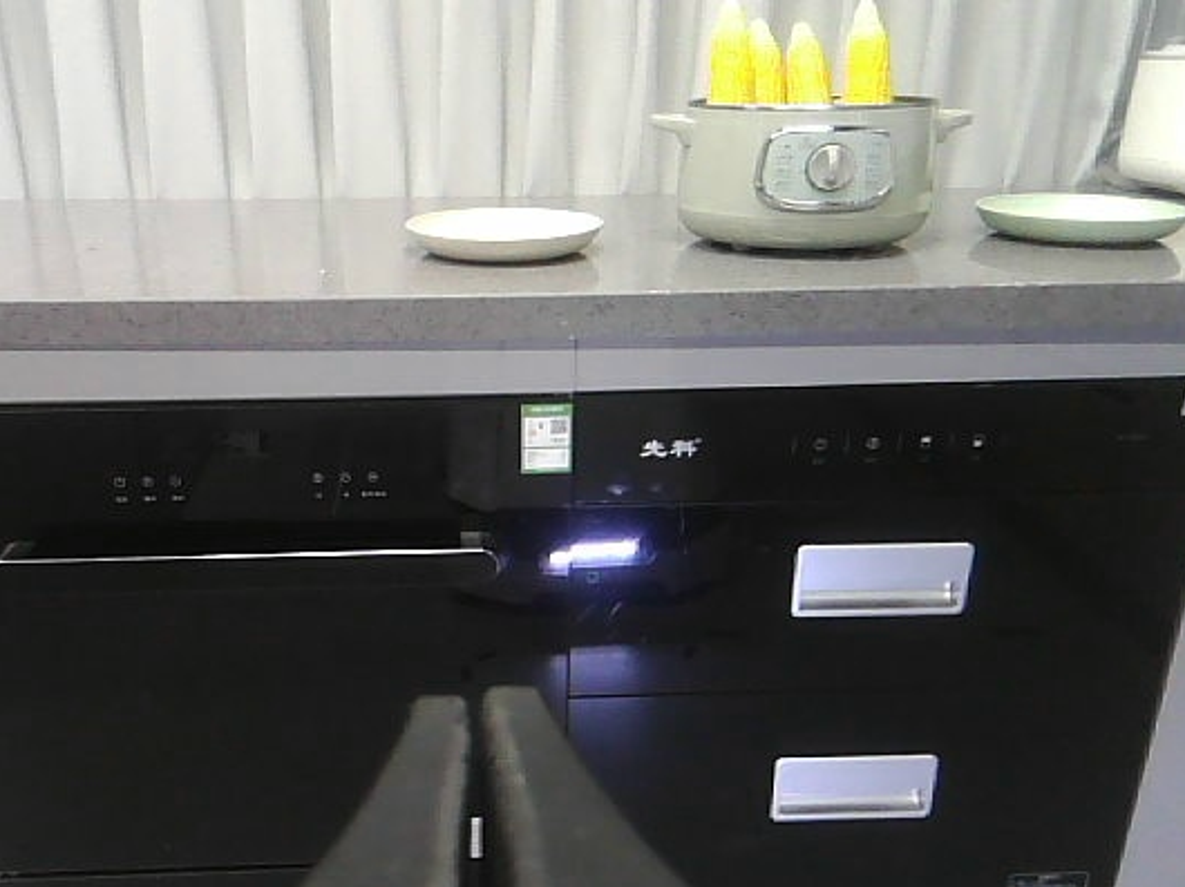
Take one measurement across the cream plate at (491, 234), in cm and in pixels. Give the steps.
Real size ≈ 17.1 cm
Opposite edges: (417, 238), (598, 229)
Apparent size = √((598 − 417)² + (238 − 229)²) = 181 px
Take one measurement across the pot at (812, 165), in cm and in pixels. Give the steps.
Real size ≈ 12.5 cm
Opposite edges: (811, 105), (814, 248)
Apparent size = √((814 − 811)² + (248 − 105)²) = 143 px
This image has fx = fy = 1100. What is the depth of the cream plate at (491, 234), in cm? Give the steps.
Distance = focal length × real size ÷ apparent size = 1100 × 17.1 ÷ 181 = 103.9 cm
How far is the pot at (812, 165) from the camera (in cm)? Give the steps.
Distance = focal length × real size ÷ apparent size = 1100 × 12.5 ÷ 143 = 96.2 cm
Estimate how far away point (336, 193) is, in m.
1.50
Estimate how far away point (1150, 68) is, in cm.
137.3
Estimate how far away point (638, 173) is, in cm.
148.6
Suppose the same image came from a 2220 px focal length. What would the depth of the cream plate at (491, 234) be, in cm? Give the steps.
Distance = focal length × real size ÷ apparent size = 2220 × 17.1 ÷ 181 = 209.7 cm
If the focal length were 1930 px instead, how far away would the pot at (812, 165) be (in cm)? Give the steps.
Distance = focal length × real size ÷ apparent size = 1930 × 12.5 ÷ 143 = 168.7 cm
